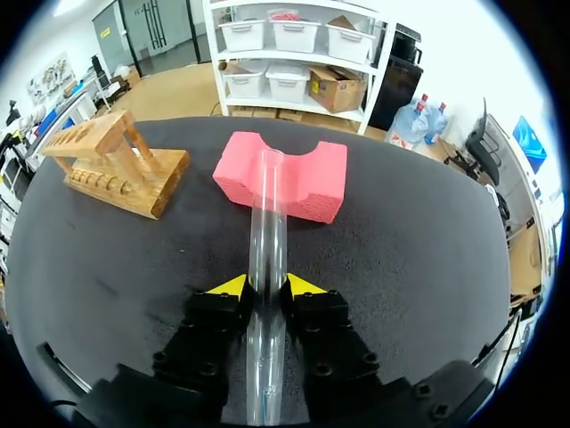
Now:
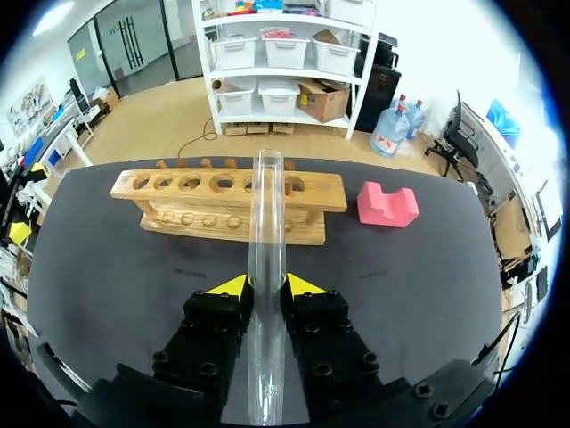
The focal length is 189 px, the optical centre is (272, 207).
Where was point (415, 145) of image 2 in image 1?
[434, 151]
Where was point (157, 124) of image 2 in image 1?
[170, 103]
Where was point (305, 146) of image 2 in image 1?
hidden
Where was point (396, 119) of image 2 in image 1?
[414, 118]
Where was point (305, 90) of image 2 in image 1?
[316, 77]
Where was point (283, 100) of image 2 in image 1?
[292, 85]
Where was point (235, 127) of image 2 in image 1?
[242, 111]
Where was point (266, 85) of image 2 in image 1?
[276, 69]
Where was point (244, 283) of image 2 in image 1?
on the gripper
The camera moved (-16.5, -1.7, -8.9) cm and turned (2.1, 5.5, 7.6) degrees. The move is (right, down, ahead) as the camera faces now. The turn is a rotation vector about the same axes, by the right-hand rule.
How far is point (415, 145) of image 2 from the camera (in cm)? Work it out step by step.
Same point in image 1: (434, 151)
Lens distortion: too large to triangulate
Estimated depth ≈ 152.0 cm
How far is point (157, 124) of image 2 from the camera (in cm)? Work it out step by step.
Same point in image 1: (170, 103)
Lens distortion: too large to triangulate
Estimated depth ≈ 170.0 cm
